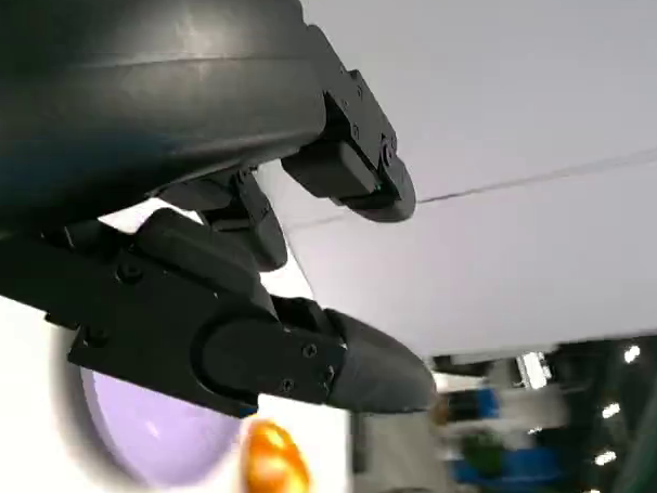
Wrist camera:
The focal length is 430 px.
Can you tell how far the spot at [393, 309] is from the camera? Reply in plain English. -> Along the camera's viewing axis, the spot at [393, 309] is 0.755 m out.
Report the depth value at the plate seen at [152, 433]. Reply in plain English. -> The photo places the plate seen at [152, 433] at a depth of 0.306 m.
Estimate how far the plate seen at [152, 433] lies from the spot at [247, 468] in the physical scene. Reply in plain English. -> From the spot at [247, 468] to the plate seen at [152, 433] it is 0.142 m.
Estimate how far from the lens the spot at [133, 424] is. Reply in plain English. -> The photo places the spot at [133, 424] at a depth of 0.293 m.
